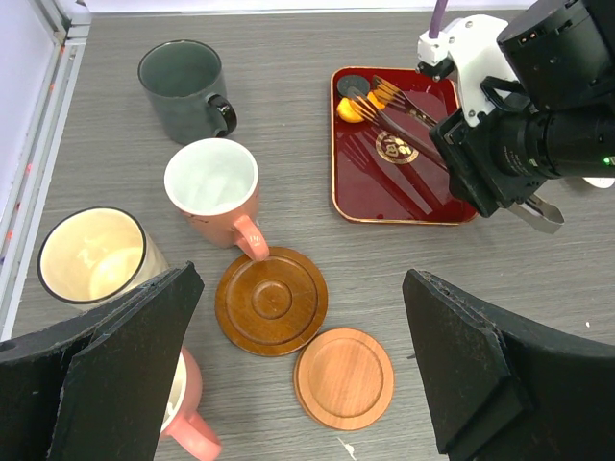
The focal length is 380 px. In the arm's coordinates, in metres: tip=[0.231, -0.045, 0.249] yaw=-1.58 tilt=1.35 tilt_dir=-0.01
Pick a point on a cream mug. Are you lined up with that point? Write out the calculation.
Cream mug: pixel (97, 254)
Where the gripper would land if lowered vertically: (296, 363)
Error right in the image ~ -0.191 m
Error up in the image ~ 0.093 m
Image right, in the arm's axes = (cos(yaw), sin(yaw)) = (cos(-1.58), sin(-1.58)) = (-0.009, -1.000)
Image up, in the arm's axes = (-sin(yaw), cos(yaw)) = (1.000, -0.009)
Move = error right * image right + error up * image up = -0.191 * (-0.009, -1.000) + 0.093 * (1.000, -0.009) = (0.095, 0.190) m
New position = tip + move = (0.231, -0.045) + (0.095, 0.190) = (0.326, 0.145) m
Distance to move = sqrt(0.095**2 + 0.190**2) = 0.212 m
Lined up (within 0.02 m)? 0.212 >= 0.02, so no
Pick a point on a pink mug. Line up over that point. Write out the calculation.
Pink mug: pixel (212, 173)
Where the gripper would land if lowered vertically: (296, 363)
Error right in the image ~ -0.085 m
Error up in the image ~ 0.172 m
Image right, in the arm's axes = (cos(yaw), sin(yaw)) = (cos(-1.58), sin(-1.58)) = (-0.009, -1.000)
Image up, in the arm's axes = (-sin(yaw), cos(yaw)) = (1.000, -0.009)
Move = error right * image right + error up * image up = -0.085 * (-0.009, -1.000) + 0.172 * (1.000, -0.009) = (0.173, 0.083) m
New position = tip + move = (0.231, -0.045) + (0.173, 0.083) = (0.404, 0.038) m
Distance to move = sqrt(0.173**2 + 0.083**2) = 0.192 m
Lined up already (within 0.02 m)? 0.192 >= 0.02, so no
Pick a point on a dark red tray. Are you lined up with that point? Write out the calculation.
Dark red tray: pixel (385, 182)
Where the gripper would land if lowered vertically: (296, 363)
Error right in the image ~ 0.105 m
Error up in the image ~ 0.207 m
Image right, in the arm's axes = (cos(yaw), sin(yaw)) = (cos(-1.58), sin(-1.58)) = (-0.009, -1.000)
Image up, in the arm's axes = (-sin(yaw), cos(yaw)) = (1.000, -0.009)
Move = error right * image right + error up * image up = 0.105 * (-0.009, -1.000) + 0.207 * (1.000, -0.009) = (0.206, -0.107) m
New position = tip + move = (0.231, -0.045) + (0.206, -0.107) = (0.437, -0.152) m
Distance to move = sqrt(0.206**2 + (-0.107)**2) = 0.232 m
Lined up (within 0.02 m)? 0.232 >= 0.02, so no
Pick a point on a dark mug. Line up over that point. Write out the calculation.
Dark mug: pixel (180, 72)
Where the gripper would land if lowered vertically: (296, 363)
Error right in the image ~ -0.141 m
Error up in the image ~ 0.323 m
Image right, in the arm's axes = (cos(yaw), sin(yaw)) = (cos(-1.58), sin(-1.58)) = (-0.009, -1.000)
Image up, in the arm's axes = (-sin(yaw), cos(yaw)) = (1.000, -0.009)
Move = error right * image right + error up * image up = -0.141 * (-0.009, -1.000) + 0.323 * (1.000, -0.009) = (0.324, 0.138) m
New position = tip + move = (0.231, -0.045) + (0.324, 0.138) = (0.555, 0.093) m
Distance to move = sqrt(0.324**2 + 0.138**2) = 0.352 m
Lined up already (within 0.02 m)? 0.352 >= 0.02, so no
